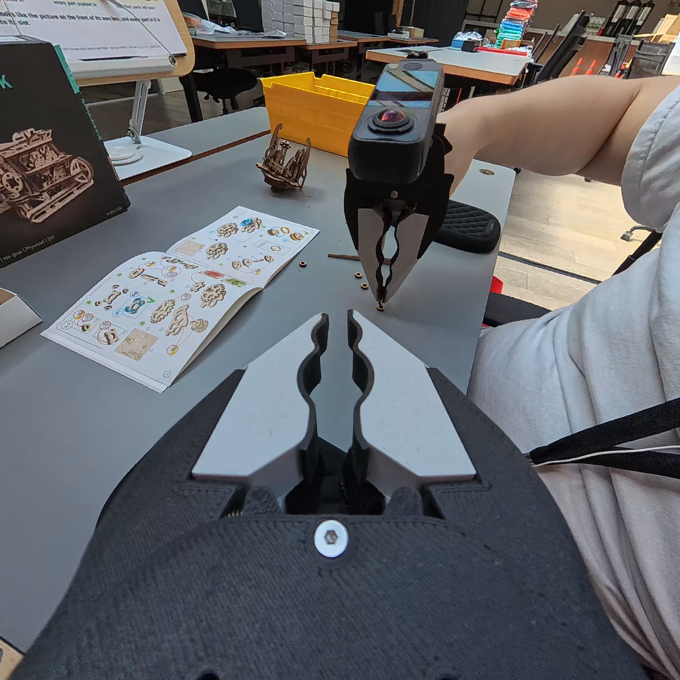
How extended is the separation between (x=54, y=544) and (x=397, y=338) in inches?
11.55

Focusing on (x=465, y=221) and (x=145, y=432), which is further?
(x=465, y=221)

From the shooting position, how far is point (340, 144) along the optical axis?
0.627 meters

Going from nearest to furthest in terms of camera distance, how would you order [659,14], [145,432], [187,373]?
[145,432]
[187,373]
[659,14]

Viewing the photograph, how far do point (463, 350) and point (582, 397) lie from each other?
0.340 feet

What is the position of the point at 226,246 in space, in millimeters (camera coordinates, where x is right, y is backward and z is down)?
(-149, -374, -123)

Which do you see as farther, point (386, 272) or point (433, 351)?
point (386, 272)

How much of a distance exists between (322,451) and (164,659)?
167mm

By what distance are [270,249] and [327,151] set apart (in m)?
0.421

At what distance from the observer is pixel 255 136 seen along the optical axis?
68.2 cm

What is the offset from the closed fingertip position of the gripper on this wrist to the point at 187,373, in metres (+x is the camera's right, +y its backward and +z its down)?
(-0.134, -0.098, 0.044)

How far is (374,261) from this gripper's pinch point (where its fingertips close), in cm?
15.2

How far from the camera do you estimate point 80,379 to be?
23.8cm

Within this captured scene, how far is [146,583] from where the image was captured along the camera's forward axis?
45 mm

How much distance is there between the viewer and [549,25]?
4.977 metres

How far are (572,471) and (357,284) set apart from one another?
27.0cm

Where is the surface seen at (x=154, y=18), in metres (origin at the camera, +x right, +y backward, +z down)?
(-0.283, -0.437, -0.493)

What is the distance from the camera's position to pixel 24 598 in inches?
6.02

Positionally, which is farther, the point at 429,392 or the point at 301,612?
the point at 429,392

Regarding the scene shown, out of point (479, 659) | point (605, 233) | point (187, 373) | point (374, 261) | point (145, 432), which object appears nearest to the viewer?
point (479, 659)

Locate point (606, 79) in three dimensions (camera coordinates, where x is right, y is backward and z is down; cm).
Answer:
(26.6, -28.5, -26.1)

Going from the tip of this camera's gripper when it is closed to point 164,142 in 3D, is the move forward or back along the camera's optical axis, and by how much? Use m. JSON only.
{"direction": "forward", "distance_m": 0.435}

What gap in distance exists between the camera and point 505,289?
5.324ft

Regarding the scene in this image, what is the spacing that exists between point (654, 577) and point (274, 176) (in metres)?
0.596

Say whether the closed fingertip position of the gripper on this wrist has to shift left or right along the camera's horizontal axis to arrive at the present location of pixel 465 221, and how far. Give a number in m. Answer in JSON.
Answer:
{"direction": "right", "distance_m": 0.202}

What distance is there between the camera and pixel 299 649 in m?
0.039

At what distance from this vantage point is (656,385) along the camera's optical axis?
20.7cm
